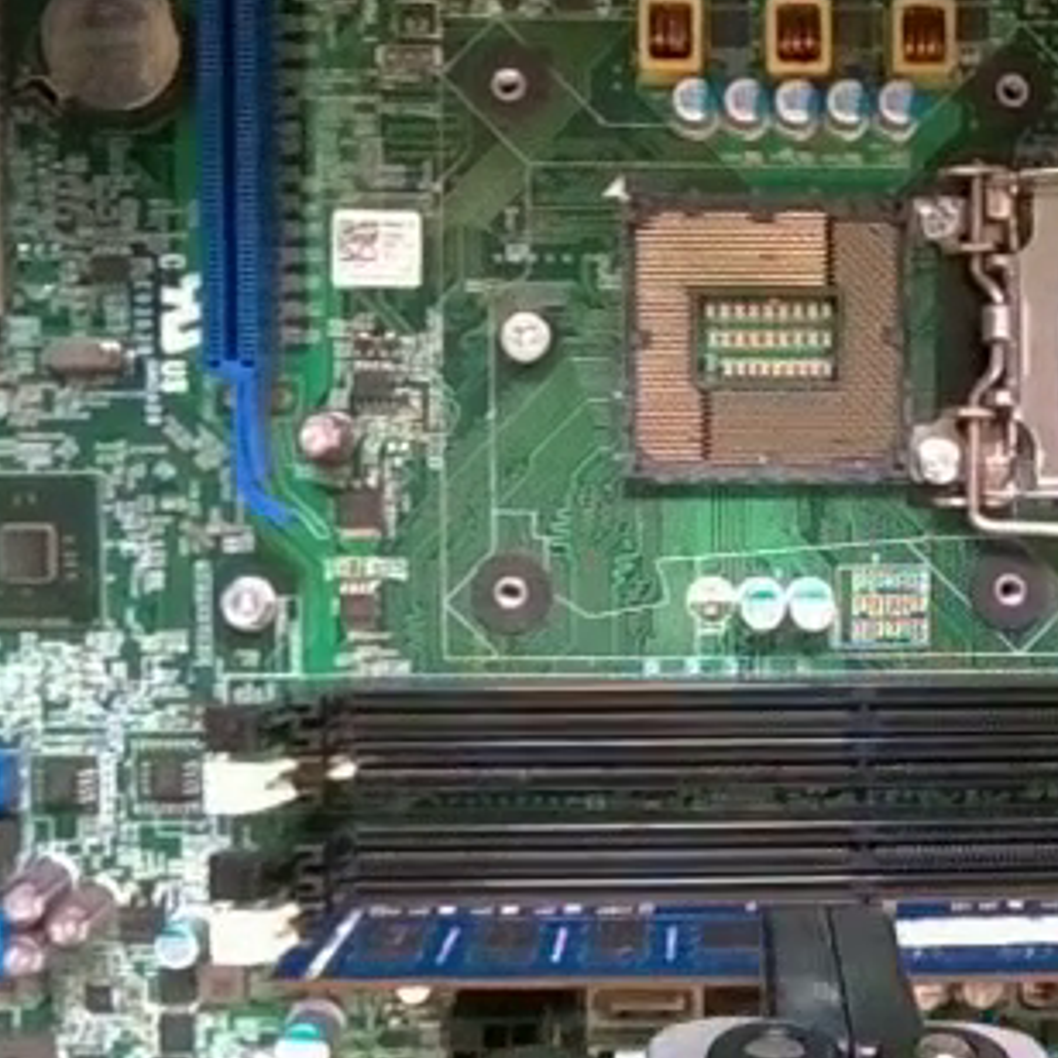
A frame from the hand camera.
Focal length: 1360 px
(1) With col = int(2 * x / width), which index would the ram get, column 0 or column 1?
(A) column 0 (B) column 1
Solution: B
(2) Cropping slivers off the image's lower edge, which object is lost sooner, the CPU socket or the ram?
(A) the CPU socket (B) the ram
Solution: B
